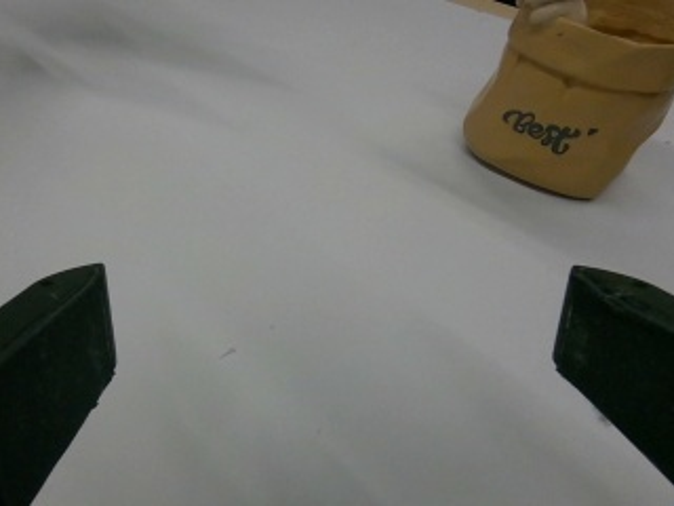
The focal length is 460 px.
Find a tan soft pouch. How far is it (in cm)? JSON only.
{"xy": [586, 100], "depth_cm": 19.1}
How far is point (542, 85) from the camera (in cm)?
19.9
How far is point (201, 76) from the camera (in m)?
0.31
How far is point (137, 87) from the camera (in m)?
0.30
